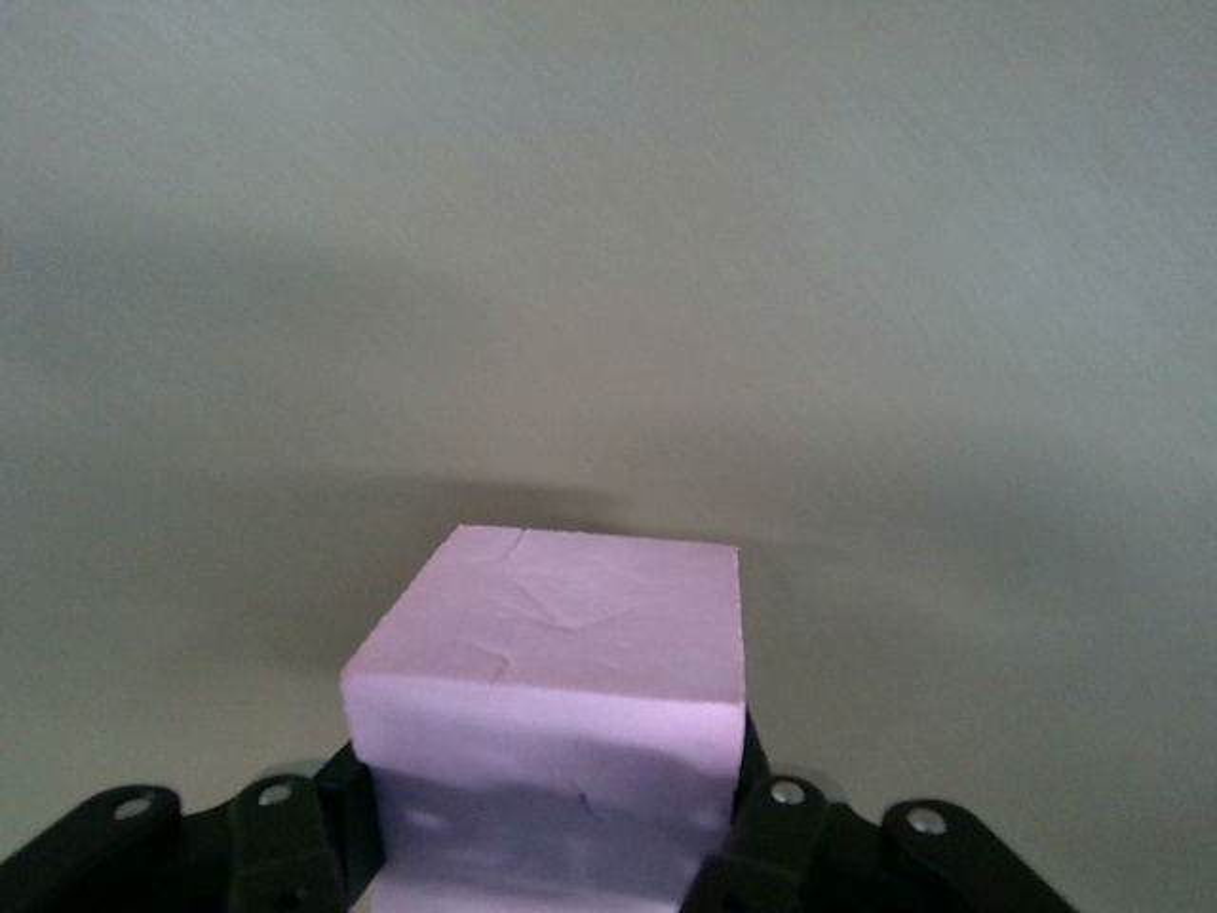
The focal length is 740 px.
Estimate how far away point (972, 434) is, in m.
0.21
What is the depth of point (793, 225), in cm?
19.7
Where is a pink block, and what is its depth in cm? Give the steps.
Location: (542, 699)
Edges: (348, 719), (742, 719)
Span in pixels = 742 - 348 = 394 px
True span ~ 6.4 cm
Distance from the camera = focal length * true span / span in pixels = 740 * 6.4 / 394 = 12.0 cm
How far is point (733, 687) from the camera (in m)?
0.12
